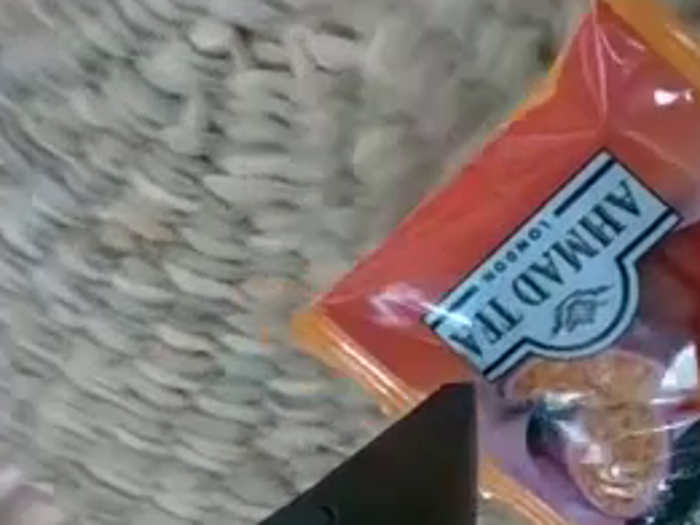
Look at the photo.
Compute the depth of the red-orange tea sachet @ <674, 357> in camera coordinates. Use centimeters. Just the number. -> 9
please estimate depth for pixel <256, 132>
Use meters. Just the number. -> 0.13
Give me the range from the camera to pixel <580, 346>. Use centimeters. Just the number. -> 10
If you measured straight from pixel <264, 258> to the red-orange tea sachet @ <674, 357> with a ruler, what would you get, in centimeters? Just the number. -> 6
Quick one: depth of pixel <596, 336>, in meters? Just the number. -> 0.10
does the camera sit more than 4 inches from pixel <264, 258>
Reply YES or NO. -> YES
